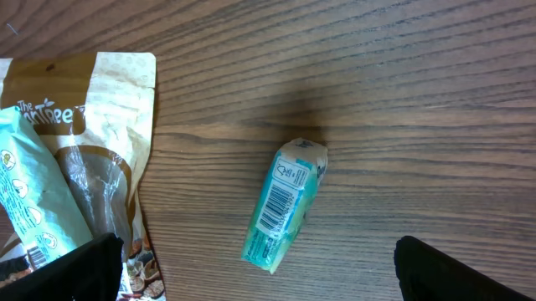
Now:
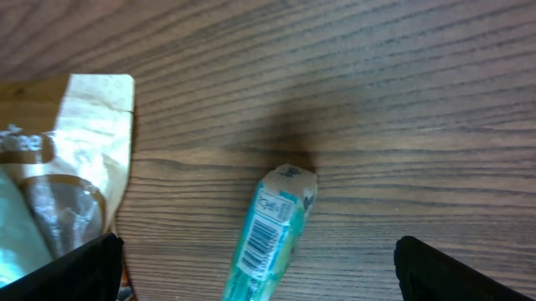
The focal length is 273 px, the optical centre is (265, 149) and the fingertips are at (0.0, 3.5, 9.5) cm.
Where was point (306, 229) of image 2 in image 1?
[317, 198]
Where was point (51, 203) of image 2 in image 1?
[83, 171]
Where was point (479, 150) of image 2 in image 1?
[480, 126]
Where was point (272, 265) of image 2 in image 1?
[287, 225]
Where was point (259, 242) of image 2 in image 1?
[276, 205]
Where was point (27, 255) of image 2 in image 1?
[65, 217]
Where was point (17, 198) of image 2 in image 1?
[54, 166]
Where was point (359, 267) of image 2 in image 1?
[364, 234]
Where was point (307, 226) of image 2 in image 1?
[317, 195]
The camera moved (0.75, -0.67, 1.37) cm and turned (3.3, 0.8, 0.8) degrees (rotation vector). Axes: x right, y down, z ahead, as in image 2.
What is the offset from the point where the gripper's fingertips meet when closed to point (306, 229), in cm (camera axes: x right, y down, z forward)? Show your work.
In image 1: (317, 198)
Lens distortion: small
Without the rotation = (317, 198) rotated by (-3.3, -0.8, -0.8) degrees = (314, 214)
Disparity in y = 214 - 229 = -15 px
Pixels from centre = 214 - 149 = 65 px
Depth = (focal length * move down - pixels from centre * move ahead) / disparity = (273 * (-0.67) - 65 * 1.37) / (-15) = (-182.91 - 89.05) / (-15) = -271.96 / (-15) = 18.1 cm
Right of the camera = (x - centre x) * depth / focal length = (306 - 265) * 18.1 / 273 = 2.7 cm
Down from the camera = (y - centre y) * depth / focal length = (229 - 149) * 18.1 / 273 = 5.3 cm
Offset = (right, down, depth) - fingertips = (2.7, 5.3, 18.1) - (0.0, 3.5, 9.5) = (2.7, 1.8, 8.6) cm
Between the fingers? no
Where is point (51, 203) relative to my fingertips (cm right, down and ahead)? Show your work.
In image 1: (83, 171)
Lens distortion: small
Without the rotation = (83, 171) rotated by (-3.3, -0.8, -0.8) degrees = (77, 190)
Disparity in x = 77 - 51 = 26 px
Pixels from centre = 77 - 265 = -188 px
Depth = (focal length * move right - pixels from centre * move ahead) / disparity = (273 * 0.75 - (-188) * 1.37) / 26 = (204.75 - (-257.56)) / 26 = 462.31 / 26 = 17.8 cm
Right of the camera ~ -14.2 cm
Down from the camera ~ 3.6 cm
Offset = (right, down, depth) - fingertips = (-14.2, 3.6, 17.8) - (0.0, 3.5, 9.5) = (-14.2, 0.1, 8.3) cm
Between the fingers? no
